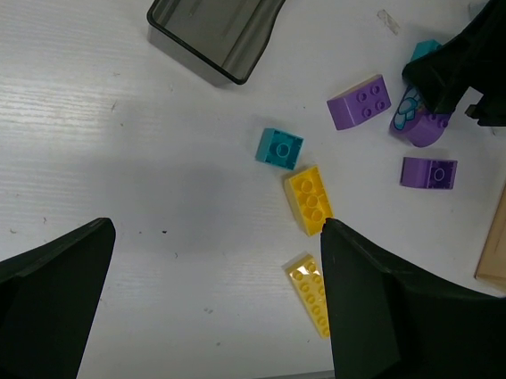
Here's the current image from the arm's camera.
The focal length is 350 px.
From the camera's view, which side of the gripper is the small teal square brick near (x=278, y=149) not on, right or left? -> left
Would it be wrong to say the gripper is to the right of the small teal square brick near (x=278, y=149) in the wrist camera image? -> yes
